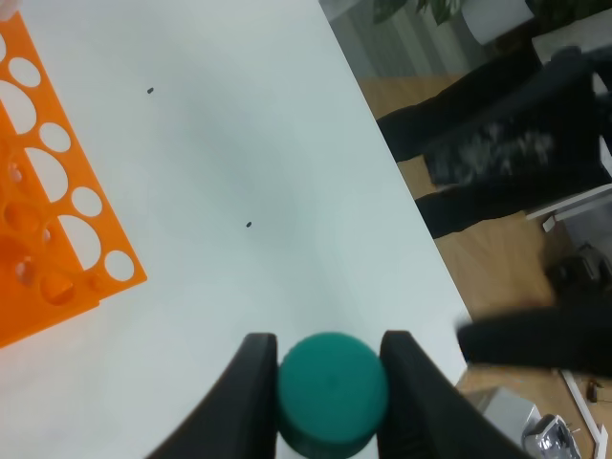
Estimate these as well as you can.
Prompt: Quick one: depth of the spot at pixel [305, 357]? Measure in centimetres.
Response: 10.7 cm

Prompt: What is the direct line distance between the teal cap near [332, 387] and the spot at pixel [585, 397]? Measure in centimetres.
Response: 332.4 cm

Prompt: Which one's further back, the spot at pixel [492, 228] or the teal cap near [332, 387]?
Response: The spot at pixel [492, 228]

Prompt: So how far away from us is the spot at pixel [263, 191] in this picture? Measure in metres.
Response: 0.486 m

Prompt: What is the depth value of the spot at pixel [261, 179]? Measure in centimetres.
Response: 49.0 cm

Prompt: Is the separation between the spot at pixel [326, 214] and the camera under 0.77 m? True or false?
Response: True

